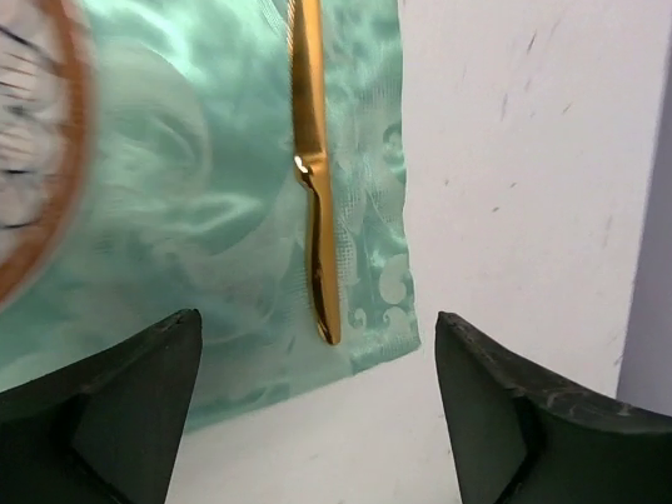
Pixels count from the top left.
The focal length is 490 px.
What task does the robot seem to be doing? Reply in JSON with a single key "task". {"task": "setting or clearing a place setting on a table"}
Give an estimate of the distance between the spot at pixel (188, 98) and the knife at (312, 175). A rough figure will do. Straight line: 0.07 m.
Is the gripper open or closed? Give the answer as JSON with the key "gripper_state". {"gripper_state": "open"}
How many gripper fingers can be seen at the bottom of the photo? Two gripper fingers can be seen.
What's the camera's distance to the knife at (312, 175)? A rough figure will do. 0.26 m.
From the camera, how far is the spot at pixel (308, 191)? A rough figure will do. Depth: 0.26 m.
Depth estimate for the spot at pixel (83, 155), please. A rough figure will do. About 0.18 m from the camera.
